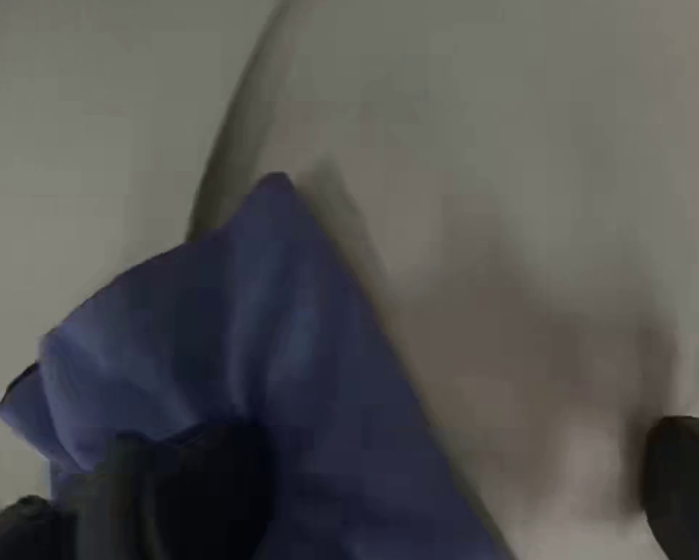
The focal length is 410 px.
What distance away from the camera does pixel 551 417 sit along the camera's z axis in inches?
2.78

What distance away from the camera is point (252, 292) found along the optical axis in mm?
75

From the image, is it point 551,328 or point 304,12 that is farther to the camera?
point 304,12

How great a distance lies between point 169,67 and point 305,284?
9.0 centimetres

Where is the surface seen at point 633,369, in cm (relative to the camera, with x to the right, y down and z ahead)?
(5.4, 1.9, 6.7)

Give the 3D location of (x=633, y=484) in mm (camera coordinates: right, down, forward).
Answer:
(53, 43, 62)

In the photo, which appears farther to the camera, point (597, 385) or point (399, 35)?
point (399, 35)

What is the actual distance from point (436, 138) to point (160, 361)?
0.073m

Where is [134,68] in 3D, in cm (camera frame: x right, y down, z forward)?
(-7.8, -6.8, 12.0)

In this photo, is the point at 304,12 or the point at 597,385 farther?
the point at 304,12

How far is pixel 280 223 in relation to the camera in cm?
8.4

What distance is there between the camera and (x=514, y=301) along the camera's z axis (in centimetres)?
7.6

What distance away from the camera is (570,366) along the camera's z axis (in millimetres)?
71

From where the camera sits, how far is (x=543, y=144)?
7.7 cm

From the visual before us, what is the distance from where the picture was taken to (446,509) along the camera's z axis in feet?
0.244

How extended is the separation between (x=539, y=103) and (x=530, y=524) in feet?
0.299

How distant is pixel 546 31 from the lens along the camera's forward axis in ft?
0.262

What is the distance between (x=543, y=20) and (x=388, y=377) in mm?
93

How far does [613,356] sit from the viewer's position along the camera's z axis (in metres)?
0.068

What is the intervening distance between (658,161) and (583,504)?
0.250 ft
